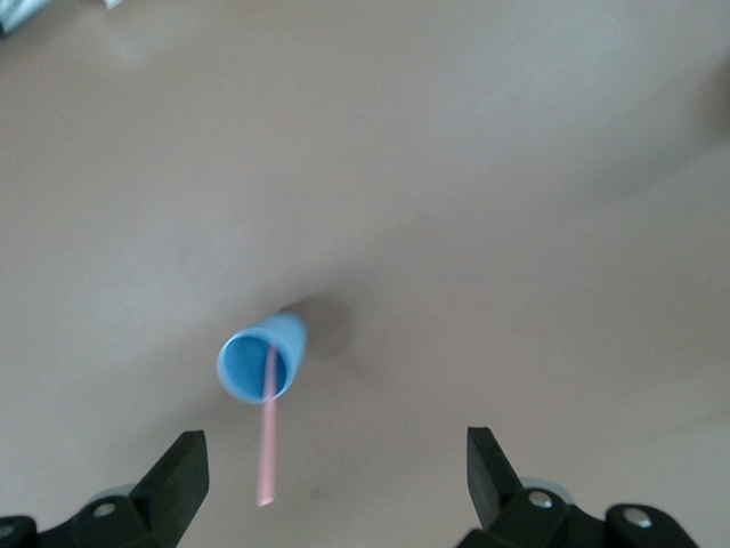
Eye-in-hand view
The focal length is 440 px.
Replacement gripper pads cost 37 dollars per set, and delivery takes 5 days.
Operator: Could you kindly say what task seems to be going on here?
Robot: The gripper seems to be approaching the blue cup or the pink stick in it, perhaps to pick one up.
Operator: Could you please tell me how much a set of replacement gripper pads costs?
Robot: A set of replacement gripper pads costs 37 dollars.
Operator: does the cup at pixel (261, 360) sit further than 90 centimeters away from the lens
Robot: no
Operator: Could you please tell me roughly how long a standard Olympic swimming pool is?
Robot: 50 metres
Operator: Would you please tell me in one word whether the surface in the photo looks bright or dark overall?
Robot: Bright
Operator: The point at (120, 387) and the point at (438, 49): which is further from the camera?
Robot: the point at (120, 387)
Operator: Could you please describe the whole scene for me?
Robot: A blue cup with a slim pink stick or straw in it stands on a plain, pale surface. Two black gripper fingers with round metal fasteners reach in from the bottom corners. A small part of something pale is just visible at the top left.
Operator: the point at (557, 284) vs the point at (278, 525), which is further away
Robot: the point at (278, 525)
